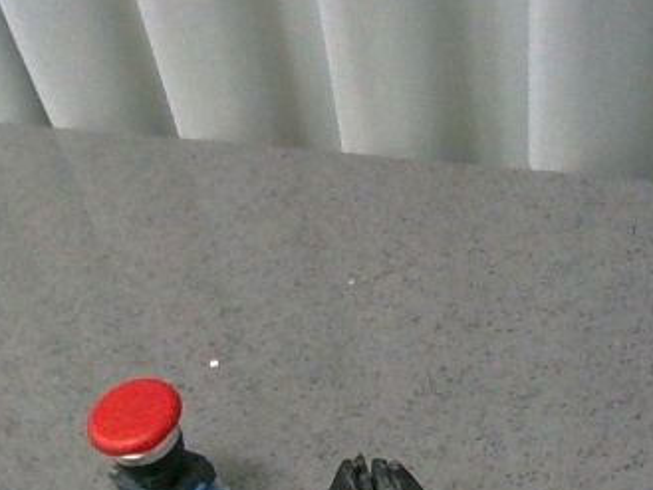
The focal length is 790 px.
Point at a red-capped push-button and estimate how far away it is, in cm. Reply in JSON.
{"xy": [133, 417], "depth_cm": 30.4}
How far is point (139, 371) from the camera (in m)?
0.442
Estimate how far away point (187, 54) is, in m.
0.609
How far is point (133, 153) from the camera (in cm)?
64.3
